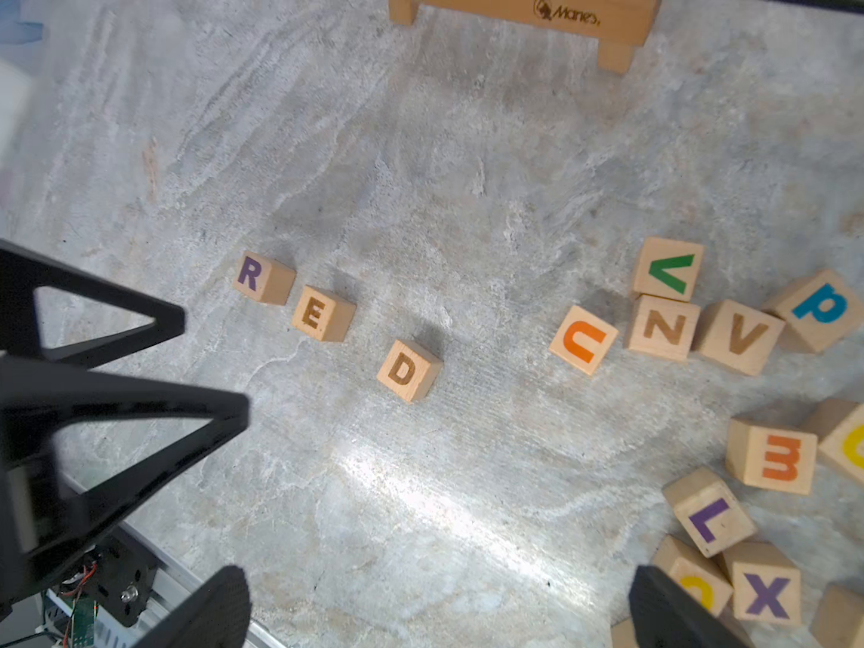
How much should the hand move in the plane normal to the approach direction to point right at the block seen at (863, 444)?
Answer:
Right 20.3cm, down 3.5cm
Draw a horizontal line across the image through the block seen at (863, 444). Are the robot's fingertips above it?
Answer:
No
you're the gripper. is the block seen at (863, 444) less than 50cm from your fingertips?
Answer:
Yes
